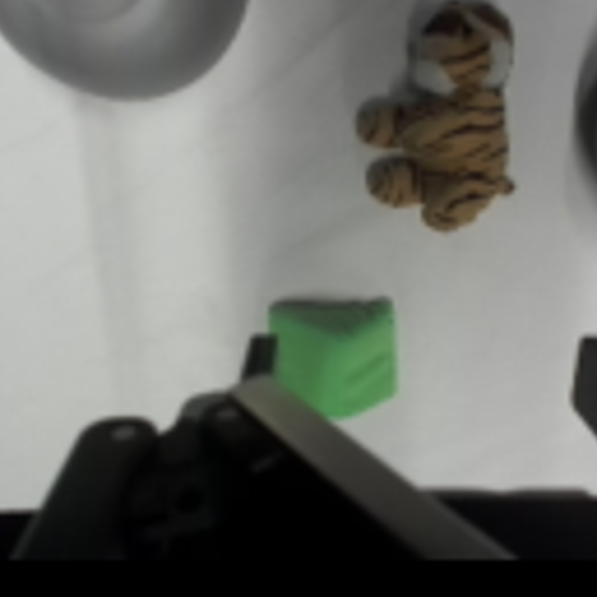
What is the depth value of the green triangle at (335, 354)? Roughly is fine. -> ~41 centimeters
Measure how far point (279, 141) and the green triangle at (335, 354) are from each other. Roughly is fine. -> ~16 centimeters
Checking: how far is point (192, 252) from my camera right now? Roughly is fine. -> ~43 centimeters
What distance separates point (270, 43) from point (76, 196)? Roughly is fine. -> ~18 centimeters
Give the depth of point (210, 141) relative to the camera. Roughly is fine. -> ~40 centimeters
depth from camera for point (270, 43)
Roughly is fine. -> ~38 centimeters
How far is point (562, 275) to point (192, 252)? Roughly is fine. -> ~29 centimeters
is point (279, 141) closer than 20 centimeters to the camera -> no
